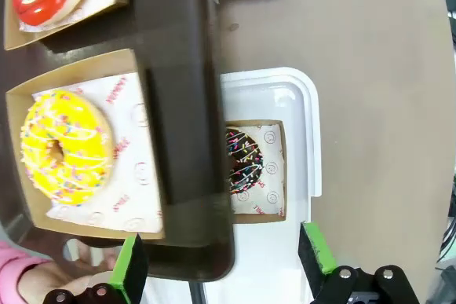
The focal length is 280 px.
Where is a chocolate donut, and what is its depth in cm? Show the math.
Location: (243, 152)
Opposite edges: (242, 132), (247, 189)
Size in the image = sqrt((247 - 242)^2 + (189 - 132)^2) = 57 px
True size ≈ 7.8 cm
Distance from the camera = focal length * true size / size in the image = 280 * 7.8 / 57 = 38.3 cm
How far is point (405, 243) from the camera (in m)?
0.390
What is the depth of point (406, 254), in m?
0.393
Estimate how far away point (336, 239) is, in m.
0.412
